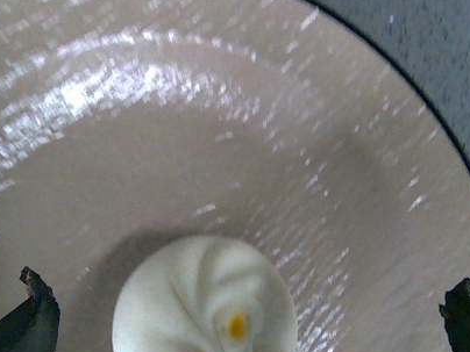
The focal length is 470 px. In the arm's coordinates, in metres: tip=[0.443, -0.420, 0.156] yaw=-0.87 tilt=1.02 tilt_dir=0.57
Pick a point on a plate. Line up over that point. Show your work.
Plate: pixel (68, 114)
Going straight down, the gripper lands at: (220, 328)
Gap right in the image ≈ -0.048 m
Gap up in the image ≈ 0.068 m
Image right, in the arm's axes = (cos(yaw), sin(yaw)) = (cos(-0.87), sin(-0.87)) = (0.645, -0.764)
Image up, in the arm's axes = (-sin(yaw), cos(yaw)) = (0.764, 0.645)
Move = gap right * image right + gap up * image up = -0.048 * (0.645, -0.764) + 0.068 * (0.764, 0.645) = (0.021, 0.081) m
New position = tip + move = (0.443, -0.420) + (0.021, 0.081) = (0.464, -0.339) m
Distance to move = sqrt(0.021^2 + 0.081^2) = 0.084 m
Lined up before the move (within 0.02 m)? 0.084 >= 0.02, so no
